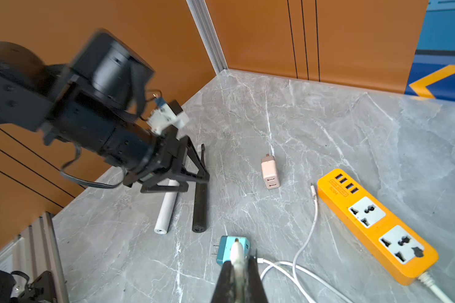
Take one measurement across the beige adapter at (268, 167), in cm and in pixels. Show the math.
True span ~ 6.0 cm
Endpoints: (266, 155), (273, 188)
Span in pixels = sqrt((273 - 266)**2 + (188 - 155)**2) = 34 px
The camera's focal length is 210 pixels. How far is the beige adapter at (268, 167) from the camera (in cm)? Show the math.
Distance from the camera = focal length * true span / span in pixels = 210 * 6.0 / 34 = 37.1 cm
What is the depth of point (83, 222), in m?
0.511
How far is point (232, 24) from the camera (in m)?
0.675
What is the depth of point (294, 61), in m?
0.609
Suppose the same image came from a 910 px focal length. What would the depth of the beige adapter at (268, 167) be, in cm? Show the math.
Distance from the camera = focal length * true span / span in pixels = 910 * 6.0 / 34 = 160.6 cm
